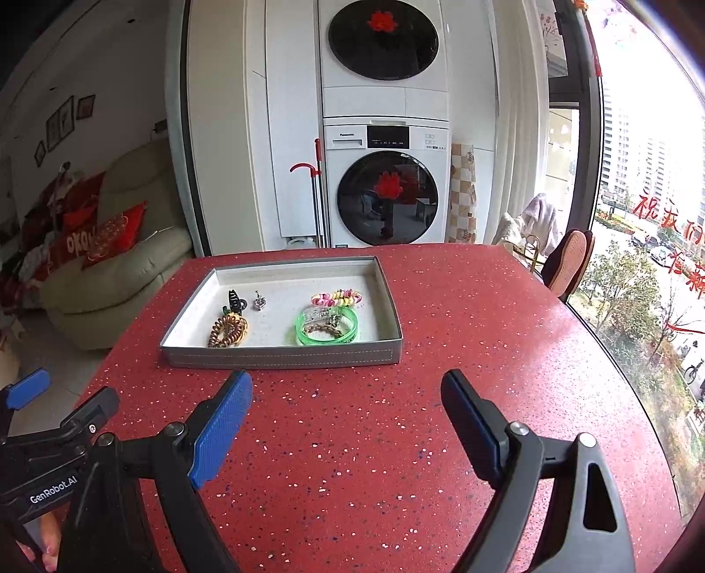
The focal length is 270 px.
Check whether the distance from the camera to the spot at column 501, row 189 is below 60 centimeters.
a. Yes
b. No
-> b
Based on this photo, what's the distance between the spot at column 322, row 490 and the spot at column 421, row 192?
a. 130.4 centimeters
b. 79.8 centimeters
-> a
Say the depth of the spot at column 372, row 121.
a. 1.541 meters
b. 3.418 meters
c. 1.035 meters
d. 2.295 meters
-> c
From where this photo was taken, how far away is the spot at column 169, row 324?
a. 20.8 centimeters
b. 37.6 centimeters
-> b
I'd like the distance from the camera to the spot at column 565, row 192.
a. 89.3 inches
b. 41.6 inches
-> b
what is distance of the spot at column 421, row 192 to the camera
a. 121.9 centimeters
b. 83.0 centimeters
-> a
